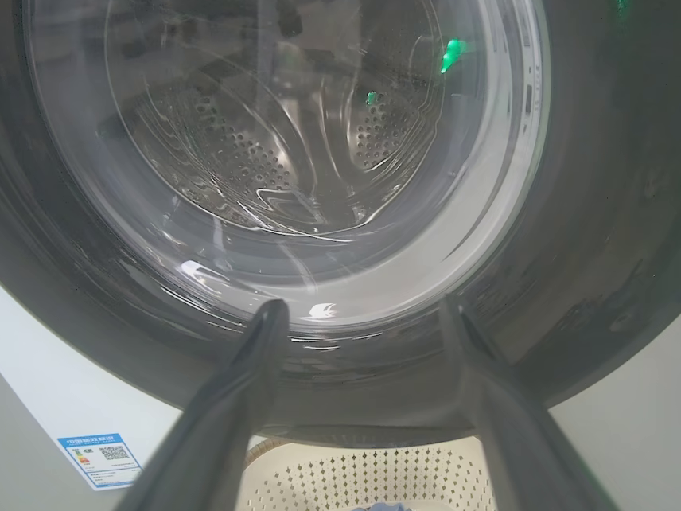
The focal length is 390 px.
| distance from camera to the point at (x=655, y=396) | 55cm. |
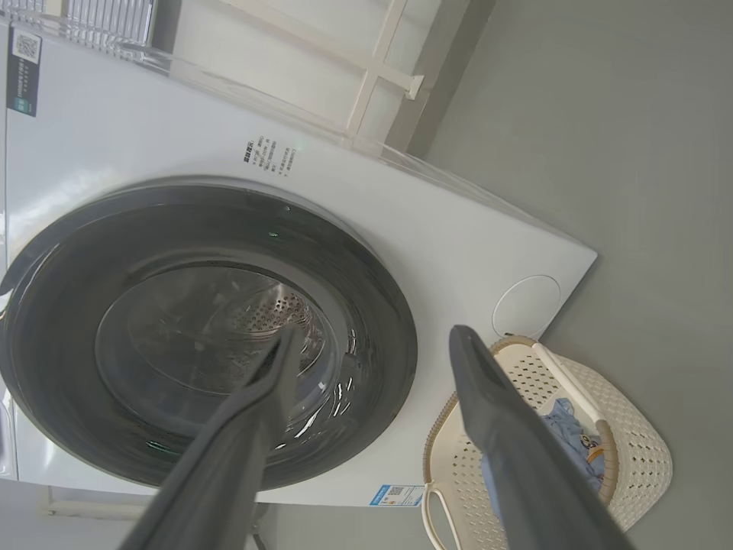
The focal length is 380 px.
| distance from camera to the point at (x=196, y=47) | 95cm. |
